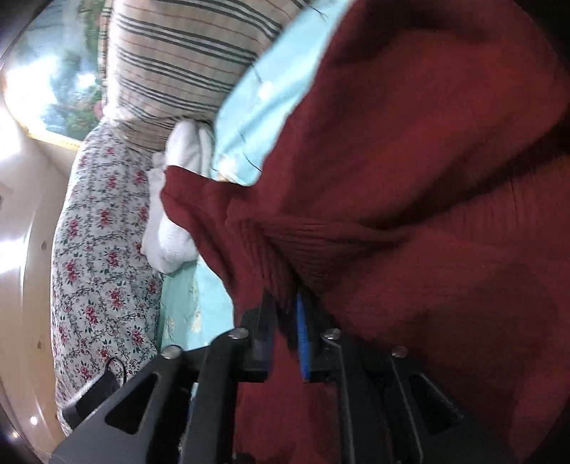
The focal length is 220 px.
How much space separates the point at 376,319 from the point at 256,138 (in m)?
0.25

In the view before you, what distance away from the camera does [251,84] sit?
0.939 feet

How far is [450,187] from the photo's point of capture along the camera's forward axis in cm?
8.1

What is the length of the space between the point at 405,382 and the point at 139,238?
67.5 cm

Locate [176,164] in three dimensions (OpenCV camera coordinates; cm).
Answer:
(-22.9, -15.2, 41.5)

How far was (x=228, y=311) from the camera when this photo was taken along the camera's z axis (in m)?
0.27

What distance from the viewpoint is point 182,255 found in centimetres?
41.1

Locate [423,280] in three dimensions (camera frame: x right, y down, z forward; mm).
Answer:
(69, 22, 90)

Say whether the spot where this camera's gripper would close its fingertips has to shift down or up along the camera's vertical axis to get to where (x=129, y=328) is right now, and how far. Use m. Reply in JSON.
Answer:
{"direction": "down", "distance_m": 0.205}

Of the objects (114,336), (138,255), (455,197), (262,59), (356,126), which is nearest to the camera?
(455,197)

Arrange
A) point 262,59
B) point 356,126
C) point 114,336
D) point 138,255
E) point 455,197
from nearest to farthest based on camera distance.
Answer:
point 455,197
point 356,126
point 262,59
point 114,336
point 138,255

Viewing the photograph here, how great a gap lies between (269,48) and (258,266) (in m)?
0.32

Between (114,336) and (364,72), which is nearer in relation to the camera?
(364,72)

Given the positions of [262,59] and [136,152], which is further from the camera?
[136,152]

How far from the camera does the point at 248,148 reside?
11.19 inches

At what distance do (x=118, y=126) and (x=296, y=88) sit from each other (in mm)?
564

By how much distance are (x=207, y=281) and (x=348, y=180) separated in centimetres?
28.6

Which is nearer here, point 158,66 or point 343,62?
point 343,62

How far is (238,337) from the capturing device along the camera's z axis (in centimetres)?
7.6

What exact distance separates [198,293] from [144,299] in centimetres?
29.6

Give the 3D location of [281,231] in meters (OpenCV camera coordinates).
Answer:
(-0.001, -0.002, 0.108)

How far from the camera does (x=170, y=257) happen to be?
1.397ft

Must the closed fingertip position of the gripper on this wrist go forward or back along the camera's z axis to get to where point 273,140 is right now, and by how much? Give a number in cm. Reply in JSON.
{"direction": "forward", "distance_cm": 11.0}

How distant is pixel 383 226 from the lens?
0.10 metres

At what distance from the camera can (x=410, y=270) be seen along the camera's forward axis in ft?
0.31

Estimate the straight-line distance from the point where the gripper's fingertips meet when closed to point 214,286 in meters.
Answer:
0.21

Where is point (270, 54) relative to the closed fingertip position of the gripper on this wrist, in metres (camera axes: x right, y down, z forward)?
(-0.019, -0.301, 0.111)
